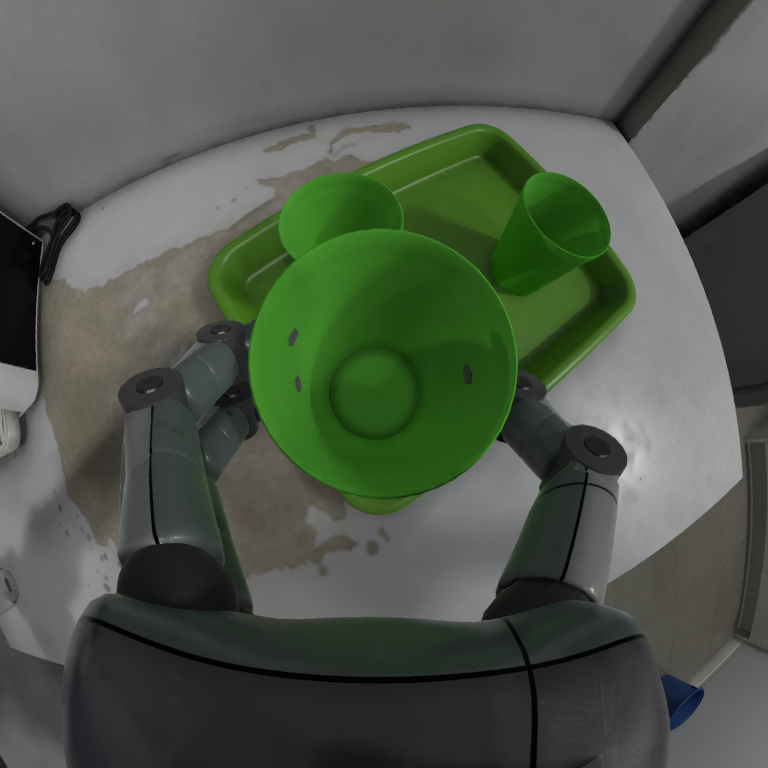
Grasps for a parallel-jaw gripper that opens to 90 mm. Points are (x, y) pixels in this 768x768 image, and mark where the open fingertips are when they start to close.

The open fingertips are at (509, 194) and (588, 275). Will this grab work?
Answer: Yes

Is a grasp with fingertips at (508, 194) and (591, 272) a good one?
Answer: Yes

